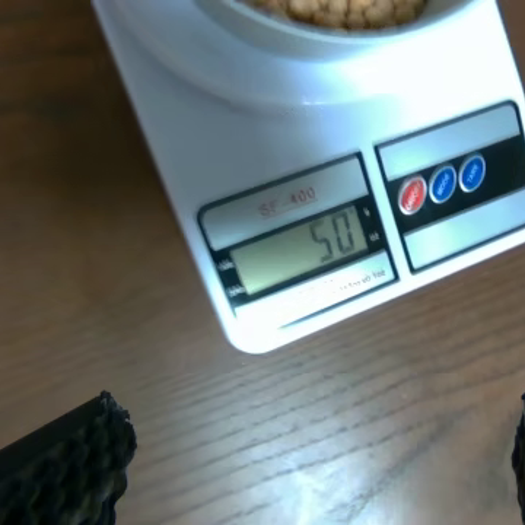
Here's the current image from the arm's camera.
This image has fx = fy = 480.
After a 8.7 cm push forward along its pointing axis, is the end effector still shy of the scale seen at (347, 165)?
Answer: Yep
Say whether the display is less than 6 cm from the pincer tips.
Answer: Nope
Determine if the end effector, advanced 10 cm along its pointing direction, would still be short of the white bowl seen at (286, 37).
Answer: Nope
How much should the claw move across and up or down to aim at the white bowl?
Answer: 1.0 cm to the left, 7.1 cm up
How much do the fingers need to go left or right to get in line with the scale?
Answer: 0.8 cm to the right
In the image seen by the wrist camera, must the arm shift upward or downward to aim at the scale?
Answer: Up
